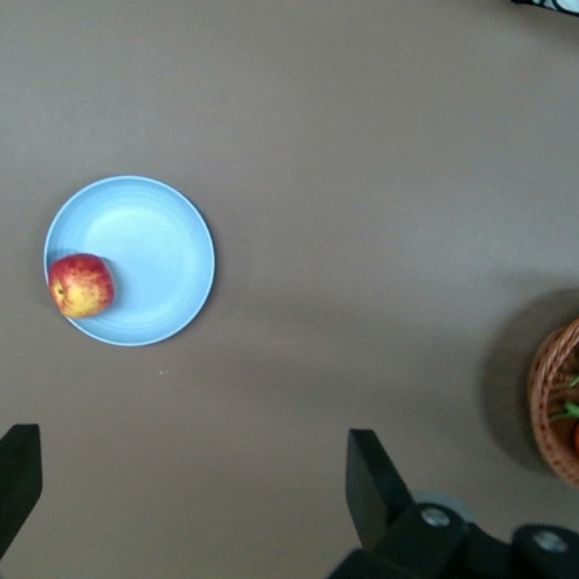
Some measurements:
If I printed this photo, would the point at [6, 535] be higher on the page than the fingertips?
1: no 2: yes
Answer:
1
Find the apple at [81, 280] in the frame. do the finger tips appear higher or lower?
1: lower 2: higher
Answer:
1
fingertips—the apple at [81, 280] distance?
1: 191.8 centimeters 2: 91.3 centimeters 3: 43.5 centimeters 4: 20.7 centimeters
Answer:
3
